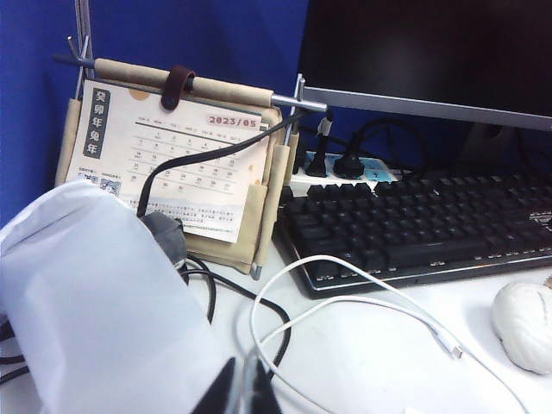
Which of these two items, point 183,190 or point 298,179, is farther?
point 298,179

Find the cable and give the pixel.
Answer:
(345, 298)

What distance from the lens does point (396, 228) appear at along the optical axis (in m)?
0.391

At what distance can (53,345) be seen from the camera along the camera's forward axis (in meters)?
0.208

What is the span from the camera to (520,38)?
0.390 m

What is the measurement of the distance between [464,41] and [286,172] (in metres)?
0.215

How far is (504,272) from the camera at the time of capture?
0.415 meters

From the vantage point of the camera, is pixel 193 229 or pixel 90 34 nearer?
pixel 193 229

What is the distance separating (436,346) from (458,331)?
0.032m

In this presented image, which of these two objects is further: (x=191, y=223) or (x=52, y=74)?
(x=52, y=74)

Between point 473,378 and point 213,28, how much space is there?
1.509 ft

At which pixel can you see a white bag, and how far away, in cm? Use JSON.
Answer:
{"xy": [96, 302], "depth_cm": 23.6}

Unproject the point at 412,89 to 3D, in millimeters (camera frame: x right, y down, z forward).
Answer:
(131, -121, 400)

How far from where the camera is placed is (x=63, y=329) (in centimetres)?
21.7

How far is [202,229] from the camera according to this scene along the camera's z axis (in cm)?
34.2

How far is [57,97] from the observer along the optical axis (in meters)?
0.384

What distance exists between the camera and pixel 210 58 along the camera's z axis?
1.655ft

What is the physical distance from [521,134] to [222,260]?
0.475 meters

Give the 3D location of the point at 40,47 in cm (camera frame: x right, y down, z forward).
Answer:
(-21.1, -13.9, 34.1)
